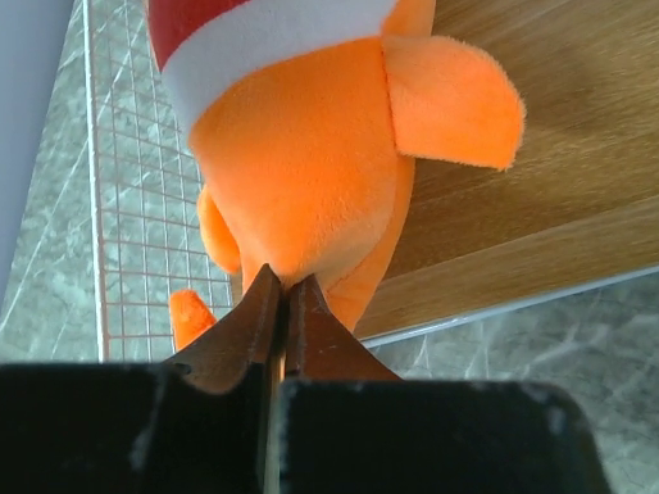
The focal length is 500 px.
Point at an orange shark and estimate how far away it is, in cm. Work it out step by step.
Pixel: (309, 80)
Edges: (187, 137), (488, 57)
Size in pixels = √((488 - 187)² + (137 - 57)²) = 311 px
Physical size ≈ 8.4 cm
Distance from the camera = focal length · physical size / size in pixels = 500 · 8.4 / 311 = 13.5 cm
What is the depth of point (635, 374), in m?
0.16
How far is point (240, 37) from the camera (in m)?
0.13
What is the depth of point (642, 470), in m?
0.15
